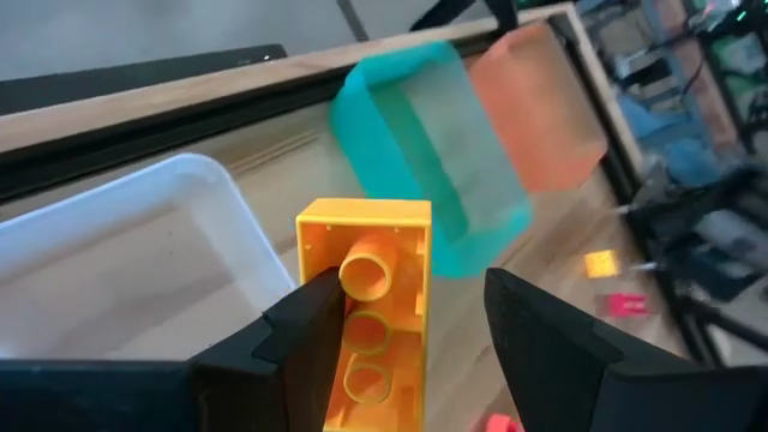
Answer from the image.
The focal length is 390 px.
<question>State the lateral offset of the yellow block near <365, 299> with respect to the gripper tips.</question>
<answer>left: 0.6 inches</answer>
